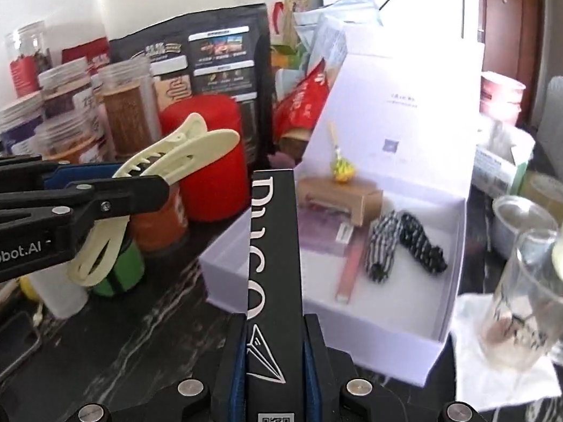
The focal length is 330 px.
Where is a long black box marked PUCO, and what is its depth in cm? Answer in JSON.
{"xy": [274, 319], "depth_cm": 10.4}
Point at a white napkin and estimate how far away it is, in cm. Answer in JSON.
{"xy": [485, 386], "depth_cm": 21.8}
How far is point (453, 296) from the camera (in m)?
0.242
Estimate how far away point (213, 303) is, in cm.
32.5
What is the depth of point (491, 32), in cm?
251.0
